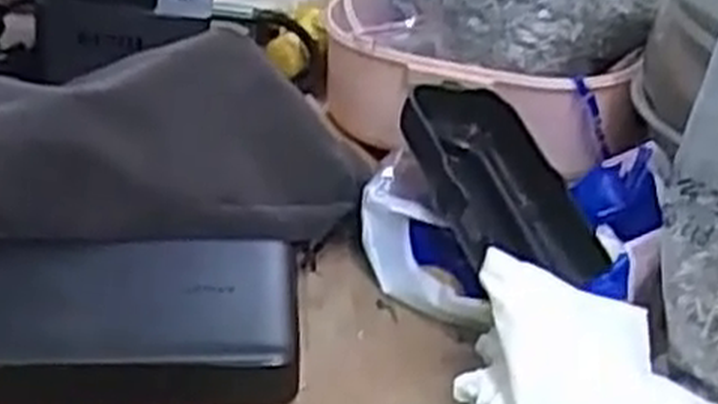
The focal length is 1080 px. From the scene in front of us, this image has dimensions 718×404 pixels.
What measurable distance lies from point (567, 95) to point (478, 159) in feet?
0.15

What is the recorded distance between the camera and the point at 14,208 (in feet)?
1.33

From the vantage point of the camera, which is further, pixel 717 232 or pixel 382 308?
pixel 382 308

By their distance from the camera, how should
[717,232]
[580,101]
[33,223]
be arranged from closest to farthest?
[717,232] < [33,223] < [580,101]

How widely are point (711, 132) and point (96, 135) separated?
227mm

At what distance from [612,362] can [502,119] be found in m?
0.14

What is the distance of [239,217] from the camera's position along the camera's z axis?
427 mm

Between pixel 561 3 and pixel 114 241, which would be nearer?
pixel 114 241

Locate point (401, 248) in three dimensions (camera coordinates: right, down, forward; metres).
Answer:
(0.017, 0.018, 0.428)

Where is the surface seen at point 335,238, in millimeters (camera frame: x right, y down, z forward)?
(-9, 15, 438)

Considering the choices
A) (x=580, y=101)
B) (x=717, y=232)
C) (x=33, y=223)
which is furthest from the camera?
(x=580, y=101)

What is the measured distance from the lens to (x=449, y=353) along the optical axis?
395 millimetres

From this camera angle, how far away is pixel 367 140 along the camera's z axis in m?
0.51

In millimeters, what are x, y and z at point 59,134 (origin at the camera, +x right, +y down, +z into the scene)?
(-114, -26, 415)

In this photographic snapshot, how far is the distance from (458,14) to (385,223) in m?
0.11

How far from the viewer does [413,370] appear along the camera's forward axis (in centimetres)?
38.6

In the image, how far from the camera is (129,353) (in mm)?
355

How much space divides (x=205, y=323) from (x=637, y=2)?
9.63 inches

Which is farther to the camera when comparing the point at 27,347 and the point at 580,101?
the point at 580,101

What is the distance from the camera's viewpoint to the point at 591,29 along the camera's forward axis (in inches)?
18.60

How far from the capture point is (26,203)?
40.7cm

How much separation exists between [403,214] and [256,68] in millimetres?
97

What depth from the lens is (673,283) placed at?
0.36 metres
